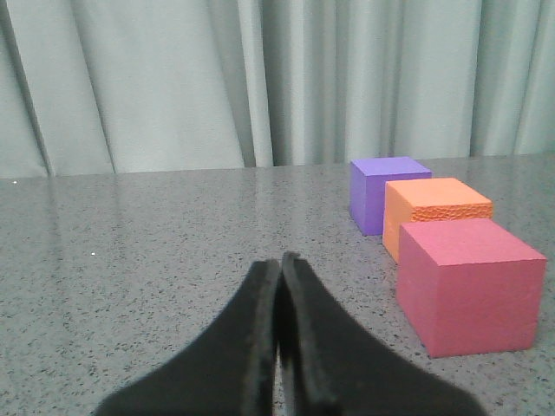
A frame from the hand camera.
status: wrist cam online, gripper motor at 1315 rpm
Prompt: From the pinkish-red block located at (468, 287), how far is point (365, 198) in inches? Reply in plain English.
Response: The pinkish-red block located at (468, 287) and point (365, 198) are 6.6 inches apart.

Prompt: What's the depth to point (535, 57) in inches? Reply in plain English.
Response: The depth of point (535, 57) is 24.4 inches.

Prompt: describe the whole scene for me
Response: Three plain blocks, pinkish-red, orange and purple, sit in a row on the right side of a grey speckled surface. A pale curtain hangs behind it. A dark, blurry pointed shape, probably part of the gripper, pokes in from the bottom edge.

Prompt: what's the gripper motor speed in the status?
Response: 1315 rpm

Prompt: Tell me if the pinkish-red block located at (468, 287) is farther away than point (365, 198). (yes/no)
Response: no

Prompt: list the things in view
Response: pink block, orange block, purple block, speckled surface, curtain, dark pointed tip

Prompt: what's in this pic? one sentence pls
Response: A speckled grey tabletop with three coloured blocks lined up on the right, a light curtain behind and a dark blurred tip in the foreground.

